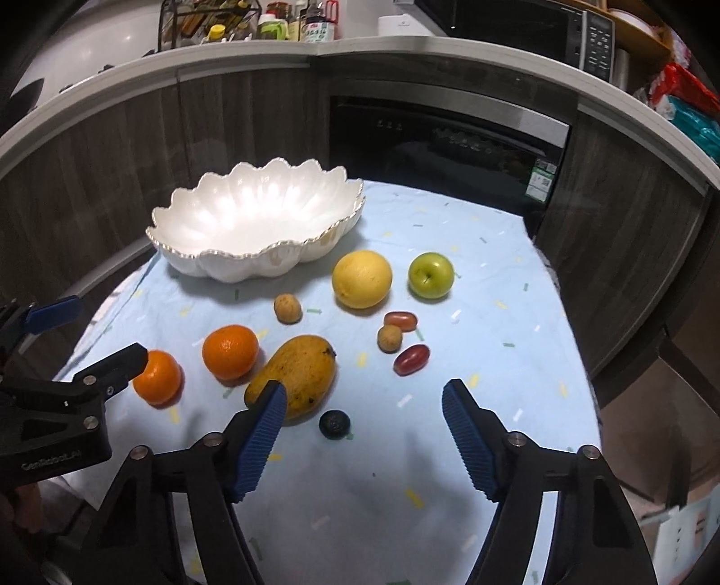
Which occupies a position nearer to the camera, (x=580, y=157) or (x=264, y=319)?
(x=264, y=319)

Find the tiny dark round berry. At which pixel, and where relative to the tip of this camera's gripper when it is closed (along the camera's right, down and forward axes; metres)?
[334,423], offset (-0.021, 0.040, 0.047)

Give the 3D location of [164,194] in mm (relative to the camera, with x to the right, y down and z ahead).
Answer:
(-424, -247, 441)

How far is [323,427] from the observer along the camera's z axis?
0.580 feet

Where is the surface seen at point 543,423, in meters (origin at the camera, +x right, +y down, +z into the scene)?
(0.150, 0.094, 0.181)

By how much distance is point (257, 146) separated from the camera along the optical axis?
563 mm

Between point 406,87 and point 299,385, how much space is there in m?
0.620

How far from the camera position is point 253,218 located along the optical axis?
38.3cm

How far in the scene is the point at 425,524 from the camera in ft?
0.439

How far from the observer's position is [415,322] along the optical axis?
0.813ft

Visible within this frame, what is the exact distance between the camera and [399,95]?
1.570ft

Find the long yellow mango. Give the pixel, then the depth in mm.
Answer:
(296, 374), 178 mm

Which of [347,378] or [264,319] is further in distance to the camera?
[264,319]

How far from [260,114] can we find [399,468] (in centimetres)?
72.2

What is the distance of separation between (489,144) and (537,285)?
325mm

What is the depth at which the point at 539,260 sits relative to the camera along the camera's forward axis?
339mm

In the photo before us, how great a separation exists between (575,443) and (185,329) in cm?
37.4

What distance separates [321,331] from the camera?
24.8 centimetres

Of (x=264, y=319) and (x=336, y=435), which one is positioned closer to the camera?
(x=336, y=435)
